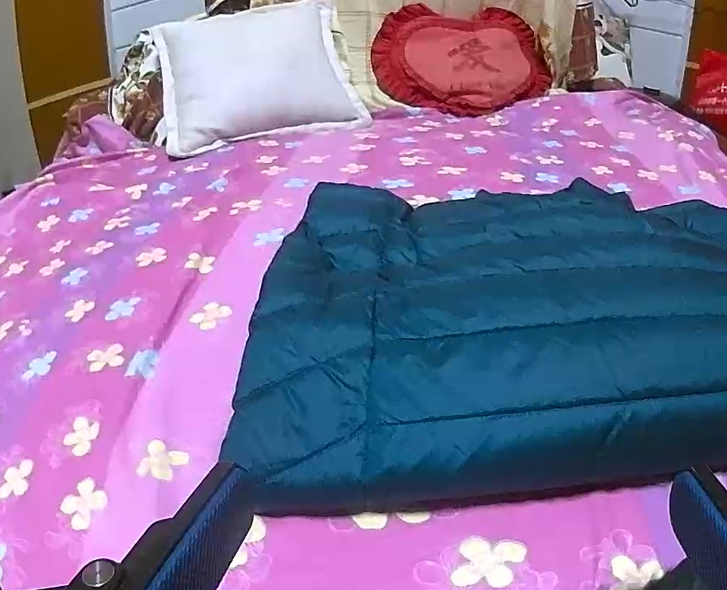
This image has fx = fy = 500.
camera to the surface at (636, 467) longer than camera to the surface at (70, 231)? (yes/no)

no

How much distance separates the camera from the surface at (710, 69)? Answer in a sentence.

In this image, the depth of the surface at (710, 69) is roughly 46.3 inches.

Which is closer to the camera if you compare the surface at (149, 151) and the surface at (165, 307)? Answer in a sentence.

Measured from the camera, the closer of the surface at (149, 151) and the surface at (165, 307) is the surface at (165, 307).

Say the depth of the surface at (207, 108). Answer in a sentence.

The surface at (207, 108) is at a depth of 35.9 inches.

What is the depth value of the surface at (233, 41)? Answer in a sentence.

From the lens, the surface at (233, 41) is about 37.9 inches away.

